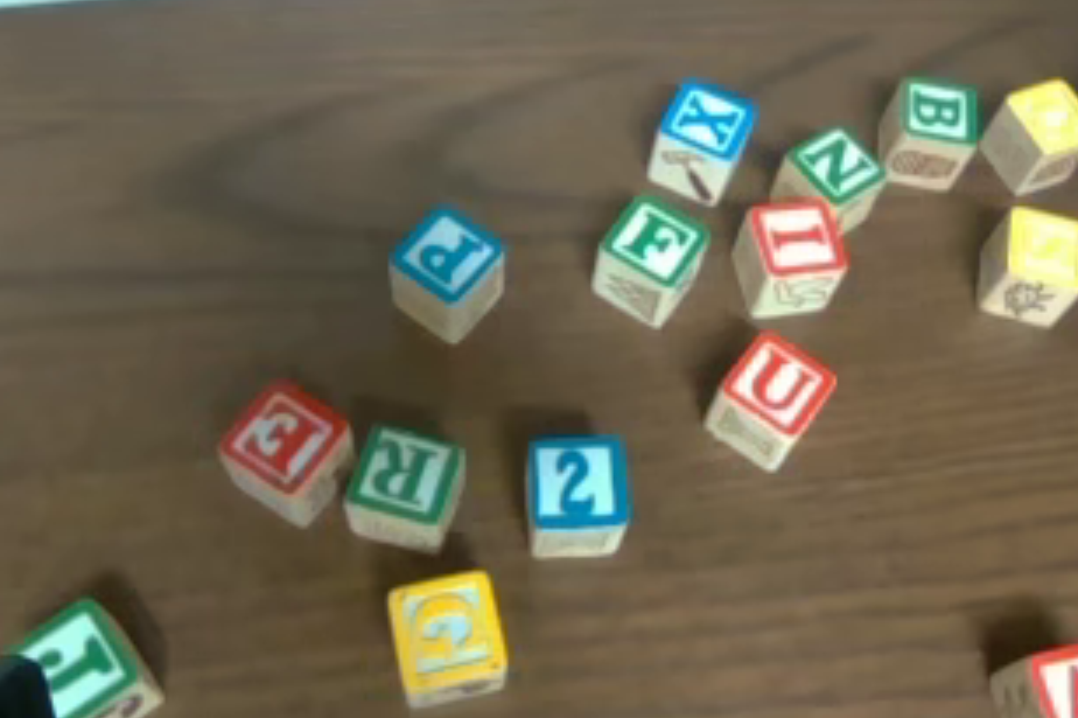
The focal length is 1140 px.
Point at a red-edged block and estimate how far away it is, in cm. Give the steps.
Position in the image: (285, 446)
Edge pixels: (242, 413), (338, 490)
Apparent span = √((338 − 242)² + (490 − 413)²) = 123 px
Real span ≈ 3.8 cm
Distance = focal length × real span ÷ apparent span = 1140 × 3.8 ÷ 123 = 35.2 cm
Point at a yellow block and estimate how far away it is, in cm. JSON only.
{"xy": [1048, 253], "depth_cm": 41.3}
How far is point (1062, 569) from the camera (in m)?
0.390
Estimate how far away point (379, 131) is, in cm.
44.8
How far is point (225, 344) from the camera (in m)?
0.398
